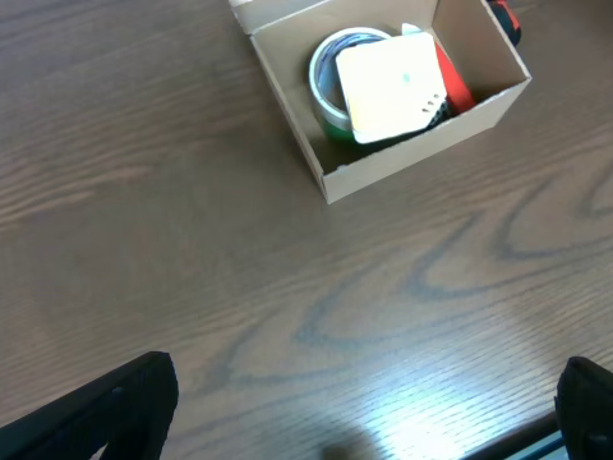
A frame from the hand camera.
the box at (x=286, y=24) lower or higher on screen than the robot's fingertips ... higher
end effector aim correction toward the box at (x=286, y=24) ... 65 millimeters to the left, 74 millimeters up
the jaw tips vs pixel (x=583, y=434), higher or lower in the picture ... higher
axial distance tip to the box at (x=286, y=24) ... 317 millimeters
